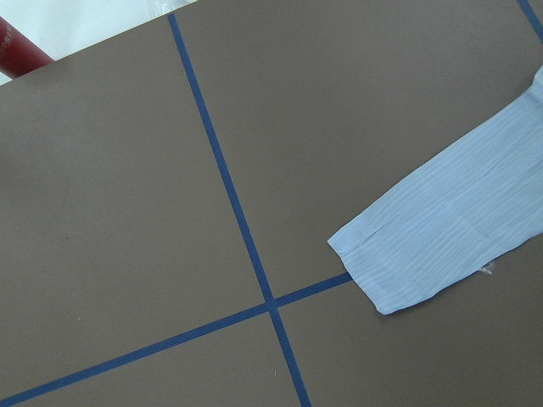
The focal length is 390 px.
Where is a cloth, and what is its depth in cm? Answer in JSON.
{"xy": [468, 207], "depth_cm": 42.8}
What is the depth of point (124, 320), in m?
0.46
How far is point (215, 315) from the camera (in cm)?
44.3
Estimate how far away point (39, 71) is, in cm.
53.2
